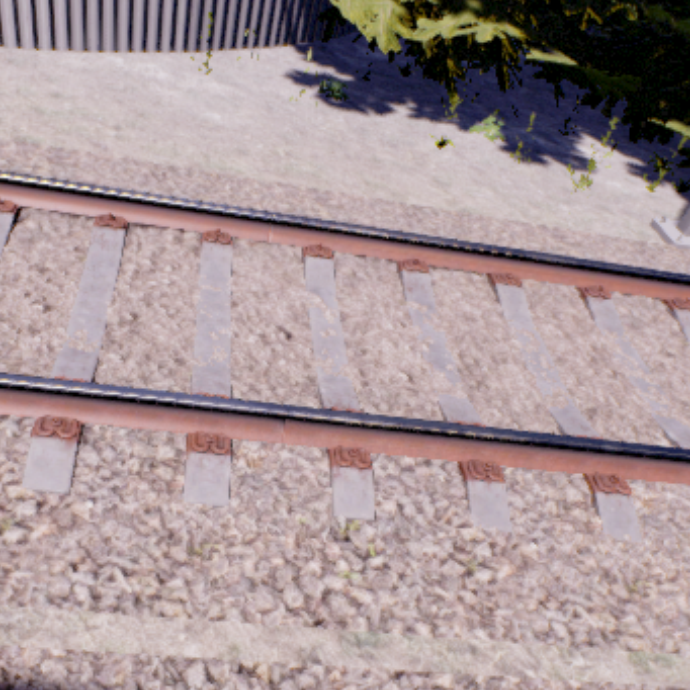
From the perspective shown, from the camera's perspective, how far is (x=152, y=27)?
26.8 ft

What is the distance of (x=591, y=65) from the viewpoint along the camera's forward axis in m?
9.96

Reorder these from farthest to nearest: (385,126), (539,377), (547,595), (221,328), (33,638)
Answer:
(385,126), (539,377), (221,328), (547,595), (33,638)

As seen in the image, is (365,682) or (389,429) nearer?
(365,682)

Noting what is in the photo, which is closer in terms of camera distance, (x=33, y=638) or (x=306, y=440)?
(x=33, y=638)

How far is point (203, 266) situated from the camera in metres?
4.68

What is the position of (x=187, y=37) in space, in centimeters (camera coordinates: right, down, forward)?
(-202, -373, 851)

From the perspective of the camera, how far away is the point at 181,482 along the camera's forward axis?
314cm

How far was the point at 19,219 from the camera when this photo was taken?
4.60 metres

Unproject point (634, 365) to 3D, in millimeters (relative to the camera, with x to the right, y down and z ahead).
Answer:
(2070, 199, 5121)

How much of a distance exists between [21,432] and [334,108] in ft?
20.5

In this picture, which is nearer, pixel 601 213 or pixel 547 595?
pixel 547 595

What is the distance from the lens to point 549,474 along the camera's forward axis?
392 cm

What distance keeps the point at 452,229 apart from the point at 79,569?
459 cm

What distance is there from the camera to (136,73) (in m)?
7.69

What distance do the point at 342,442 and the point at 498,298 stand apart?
7.56ft

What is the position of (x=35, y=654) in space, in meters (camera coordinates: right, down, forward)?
(-1.27, 1.27, 2.36)

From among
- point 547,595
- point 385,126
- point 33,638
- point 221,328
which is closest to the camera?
point 33,638

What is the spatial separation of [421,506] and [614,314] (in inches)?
113

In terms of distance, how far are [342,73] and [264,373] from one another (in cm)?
652

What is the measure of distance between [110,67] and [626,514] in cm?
705

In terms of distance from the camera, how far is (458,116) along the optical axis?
9.07 m

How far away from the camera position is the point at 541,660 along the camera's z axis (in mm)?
3091
